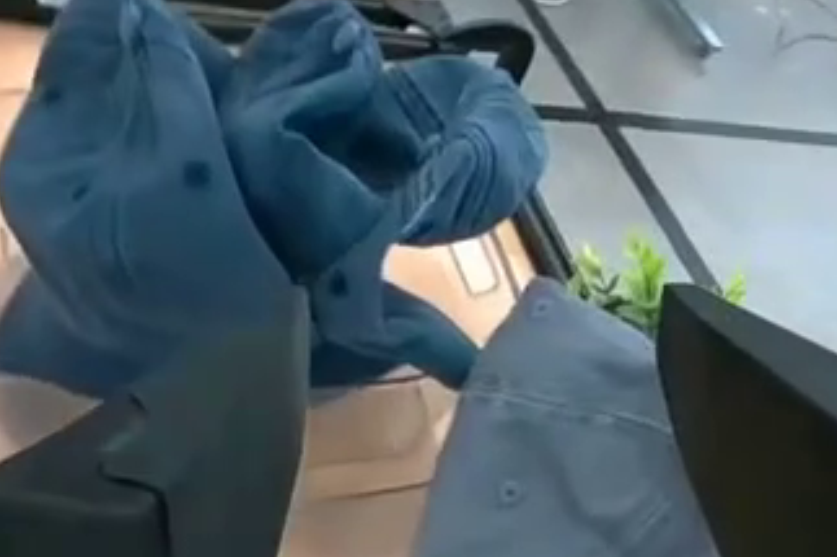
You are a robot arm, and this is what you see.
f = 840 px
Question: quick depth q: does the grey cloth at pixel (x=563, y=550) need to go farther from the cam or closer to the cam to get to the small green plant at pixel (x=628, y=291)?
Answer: Farther.

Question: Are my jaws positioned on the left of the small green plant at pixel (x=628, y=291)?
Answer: Yes.

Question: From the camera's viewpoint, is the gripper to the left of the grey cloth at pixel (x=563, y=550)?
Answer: Yes.

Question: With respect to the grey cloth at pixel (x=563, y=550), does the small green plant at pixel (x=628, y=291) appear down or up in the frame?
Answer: Up.

